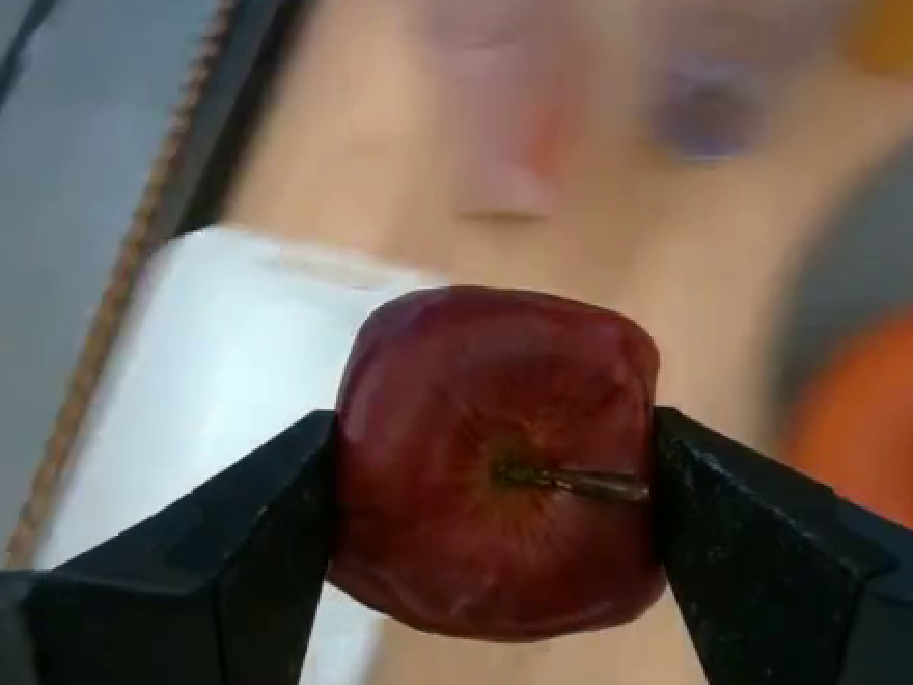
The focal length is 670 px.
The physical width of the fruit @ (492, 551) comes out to 4 cm.
